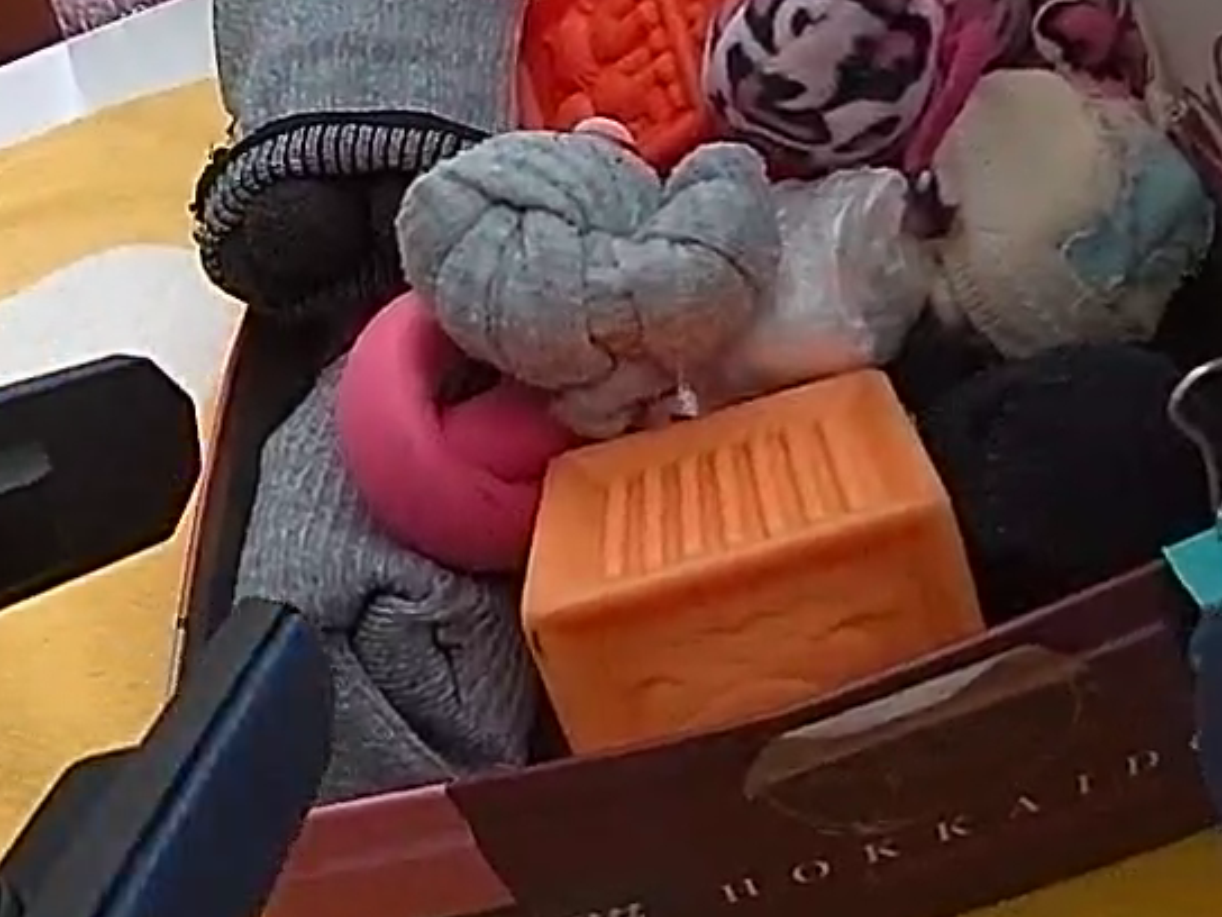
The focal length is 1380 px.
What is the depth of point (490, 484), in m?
0.20
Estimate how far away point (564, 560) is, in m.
0.17
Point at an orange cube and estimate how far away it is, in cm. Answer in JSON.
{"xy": [719, 567], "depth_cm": 16.6}
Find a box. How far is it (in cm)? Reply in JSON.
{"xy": [1018, 760], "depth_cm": 17.1}
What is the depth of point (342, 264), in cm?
23.4
